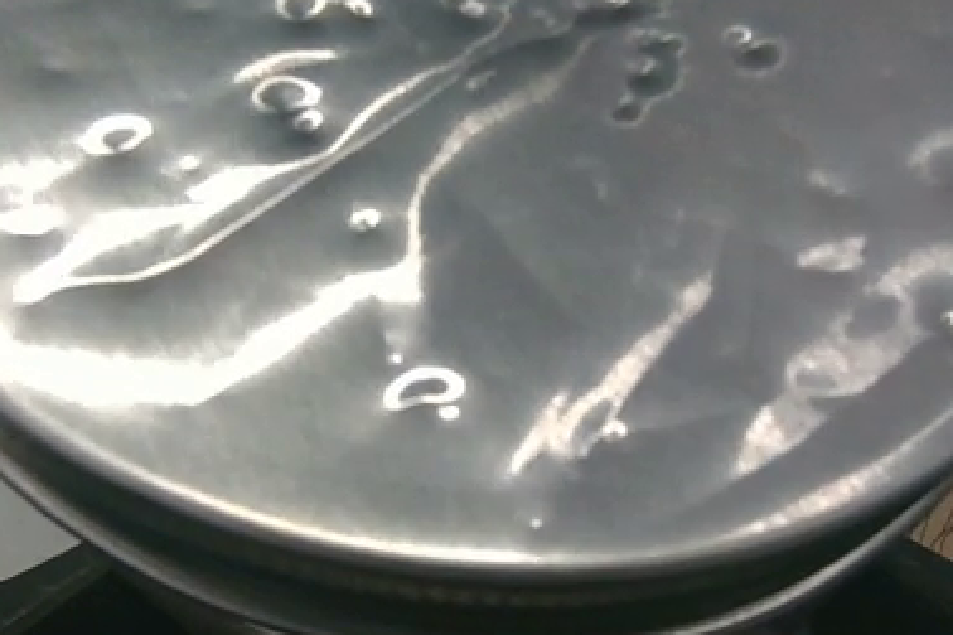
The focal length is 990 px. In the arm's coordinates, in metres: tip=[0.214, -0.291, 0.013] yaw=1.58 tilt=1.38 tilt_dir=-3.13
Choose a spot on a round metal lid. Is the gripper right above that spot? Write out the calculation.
Round metal lid: at (533, 187)
Where the gripper would land: (508, 524)
Error right in the image ≈ 0.003 m
Error up in the image ≈ -0.020 m, ignoring height (the point only appears above the landing spot because of the viewpoint)
Image right, in the arm's axes = (cos(yaw), sin(yaw)) = (cos(1.58), sin(1.58)) = (-0.009, 1.000)
Image up, in the arm's axes = (-sin(yaw), cos(yaw)) = (-1.000, -0.009)
Move = error right · image right + error up · image up = 0.003 · (-0.009, 1.000) + (-0.020) · (-1.000, -0.009) = (0.020, 0.003) m
Goal = tip + move = (0.214, -0.291) + (0.020, 0.003) = (0.234, -0.288) m
Length of the move = √(0.020² + 0.003²) = 0.02022 m
Lined up (within 0.02 m)? 0.02022 ≥ 0.02, so no
